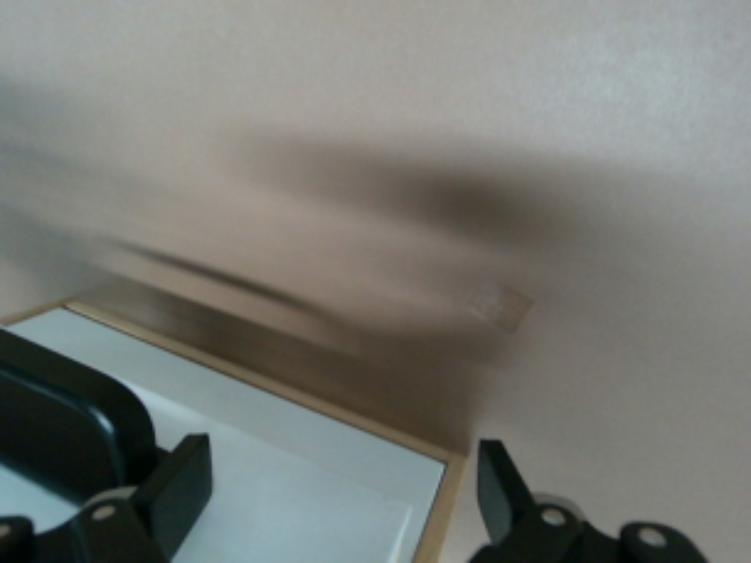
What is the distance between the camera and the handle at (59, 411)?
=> 178 mm
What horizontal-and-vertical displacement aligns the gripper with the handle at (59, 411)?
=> left by 115 mm; up by 8 mm
